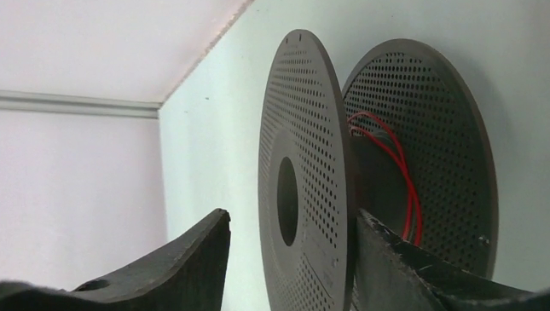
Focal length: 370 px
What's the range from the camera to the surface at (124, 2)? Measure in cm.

About 47.9 centimeters.

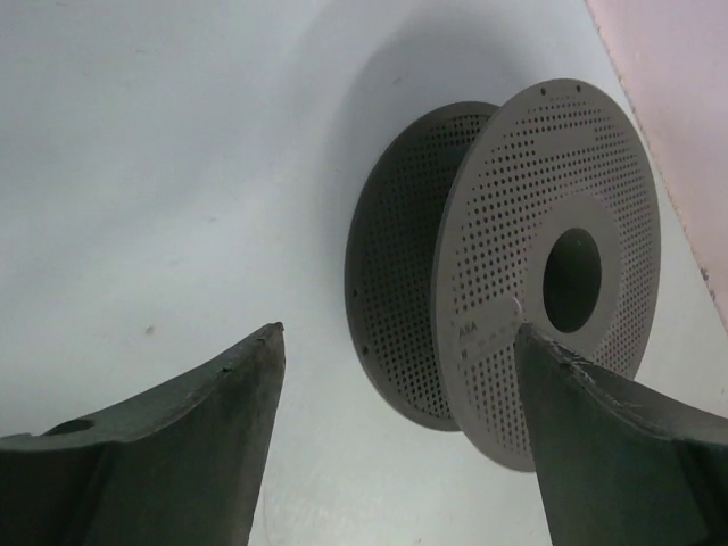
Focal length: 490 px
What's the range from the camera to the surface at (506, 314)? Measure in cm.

About 21.5 centimeters.

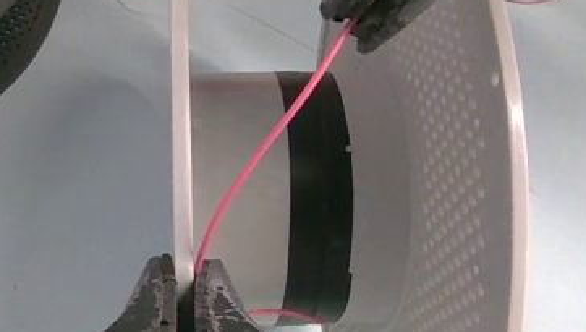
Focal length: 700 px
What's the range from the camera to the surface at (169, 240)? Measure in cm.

About 31.8 centimeters.

